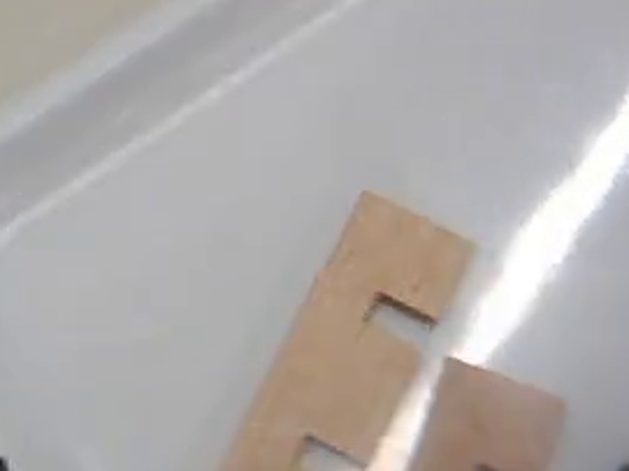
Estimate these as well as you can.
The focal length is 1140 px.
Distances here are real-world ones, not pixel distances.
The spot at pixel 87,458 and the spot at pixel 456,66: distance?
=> The real-world distance between the spot at pixel 87,458 and the spot at pixel 456,66 is approximately 112 millimetres.
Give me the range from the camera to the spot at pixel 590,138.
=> The estimated depth of the spot at pixel 590,138 from the camera is 240 millimetres.
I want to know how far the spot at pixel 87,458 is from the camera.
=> The spot at pixel 87,458 is at a depth of 222 millimetres.
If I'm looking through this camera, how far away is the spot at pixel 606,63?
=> The camera sees the spot at pixel 606,63 at a depth of 245 millimetres.
